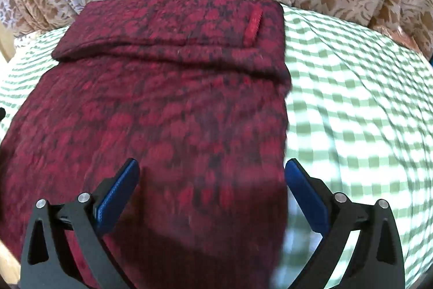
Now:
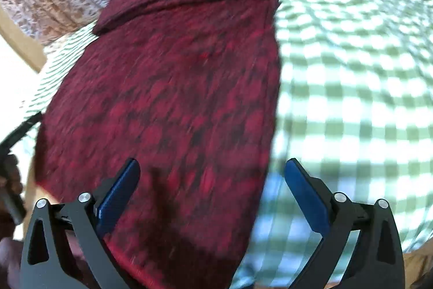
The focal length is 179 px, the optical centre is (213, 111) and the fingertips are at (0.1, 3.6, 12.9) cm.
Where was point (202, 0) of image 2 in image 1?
[191, 63]
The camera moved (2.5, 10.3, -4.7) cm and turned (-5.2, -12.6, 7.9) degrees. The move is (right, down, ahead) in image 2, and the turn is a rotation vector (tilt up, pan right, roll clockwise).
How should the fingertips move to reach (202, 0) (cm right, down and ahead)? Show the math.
Same point in image 1: (191, 63)
Lens distortion: too large to triangulate
Estimated depth ≈ 23.9 cm
Right of the camera ≈ -1.6 cm
Down from the camera ≈ -17.2 cm
From the fingertips = (right, down, depth) - fingertips = (-1.6, -17.2, 23.9) - (0.1, 3.6, 12.9) = (-1.7, -20.8, 11.0) cm
Between the fingers? no
